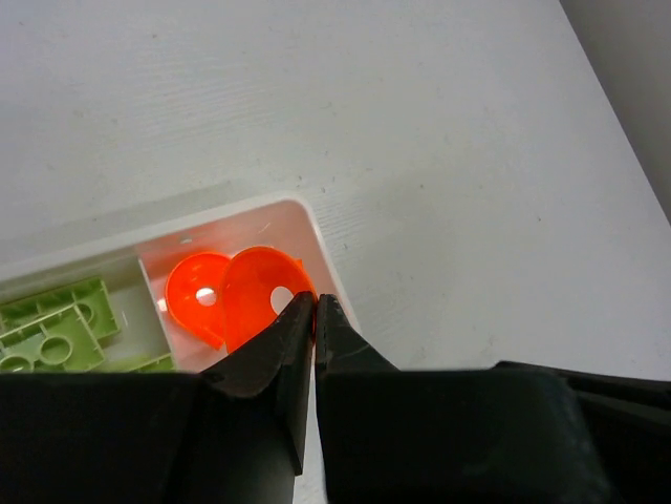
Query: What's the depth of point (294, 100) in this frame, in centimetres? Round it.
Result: 31 cm
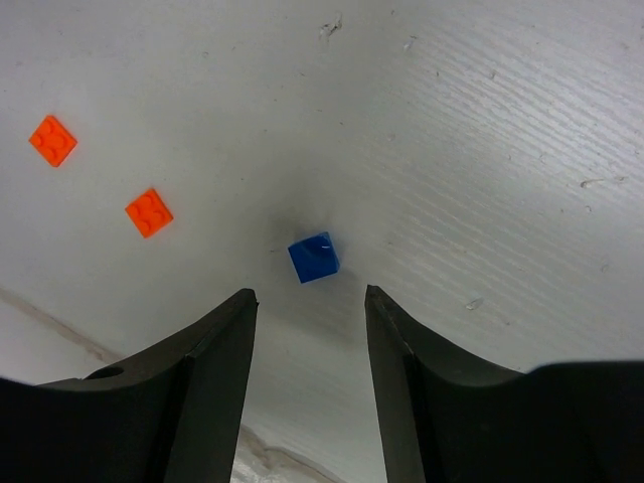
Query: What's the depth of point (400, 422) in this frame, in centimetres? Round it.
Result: 8 cm
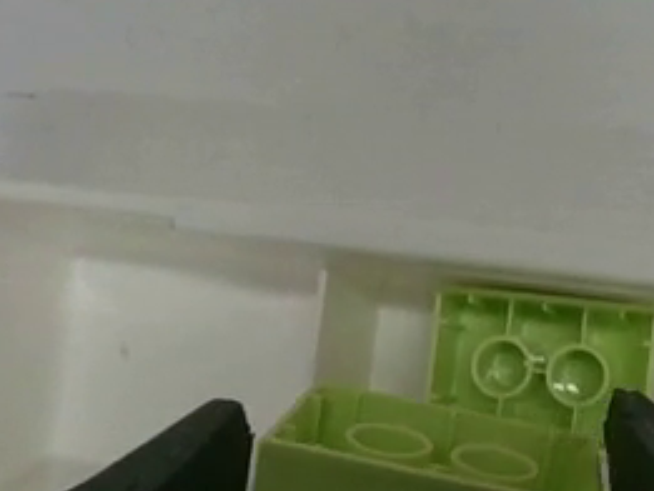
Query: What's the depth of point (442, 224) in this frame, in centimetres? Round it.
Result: 24 cm
